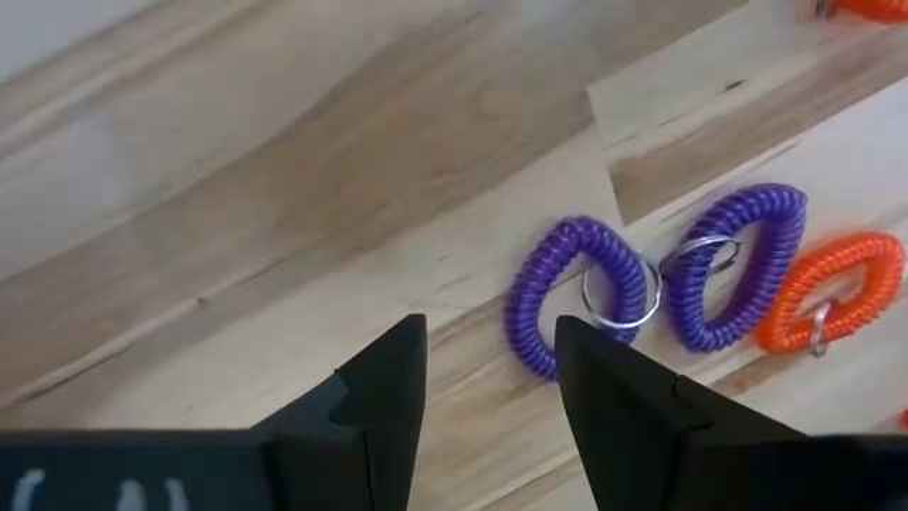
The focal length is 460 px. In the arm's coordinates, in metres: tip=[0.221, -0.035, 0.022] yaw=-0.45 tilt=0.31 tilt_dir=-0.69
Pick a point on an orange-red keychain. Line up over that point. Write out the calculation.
Orange-red keychain: pixel (871, 249)
Spot straight below the gripper: (459, 282)
Error right in the image ≈ 0.151 m
Error up in the image ≈ -0.003 m
Image right, in the arm's axes = (cos(yaw), sin(yaw)) = (cos(-0.45), sin(-0.45)) = (0.900, -0.435)
Image up, in the arm's axes = (-sin(yaw), cos(yaw)) = (0.435, 0.900)
Move = error right · image right + error up · image up = 0.151 · (0.900, -0.435) + (-0.003) · (0.435, 0.900) = (0.135, -0.068) m
Target = tip + move = (0.221, -0.035) + (0.135, -0.068) = (0.356, -0.103) m
Length of the move = √(0.135² + (-0.068)²) = 0.151 m
Lined up before moving (within 0.02 m)? 0.151 ≥ 0.02, so no
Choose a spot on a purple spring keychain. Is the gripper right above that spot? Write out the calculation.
Purple spring keychain: pixel (771, 205)
Spot straight below the gripper: (459, 282)
Error right in the image ≈ 0.101 m
Error up in the image ≈ 0.018 m
Image right, in the arm's axes = (cos(yaw), sin(yaw)) = (cos(-0.45), sin(-0.45)) = (0.900, -0.435)
Image up, in the arm's axes = (-sin(yaw), cos(yaw)) = (0.435, 0.900)
Move = error right · image right + error up · image up = 0.101 · (0.900, -0.435) + 0.018 · (0.435, 0.900) = (0.099, -0.028) m
Target = tip + move = (0.221, -0.035) + (0.099, -0.028) = (0.320, -0.063) m
Length of the move = √(0.099² + (-0.028)²) = 0.103 m
Lined up (within 0.02 m)? 0.103 ≥ 0.02, so no
